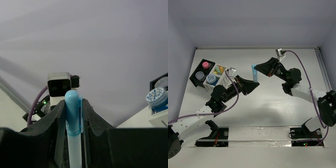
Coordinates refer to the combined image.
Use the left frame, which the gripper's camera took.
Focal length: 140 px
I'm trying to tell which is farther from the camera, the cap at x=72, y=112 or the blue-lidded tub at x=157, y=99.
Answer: The blue-lidded tub
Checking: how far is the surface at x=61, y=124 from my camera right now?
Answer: 3.3 inches
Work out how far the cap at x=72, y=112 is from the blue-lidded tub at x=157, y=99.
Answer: 13.5 inches
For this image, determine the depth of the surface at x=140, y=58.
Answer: 25.6 inches
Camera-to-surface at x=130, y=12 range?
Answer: 23.3 inches
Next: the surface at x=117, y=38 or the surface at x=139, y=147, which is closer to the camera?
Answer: The surface at x=139, y=147
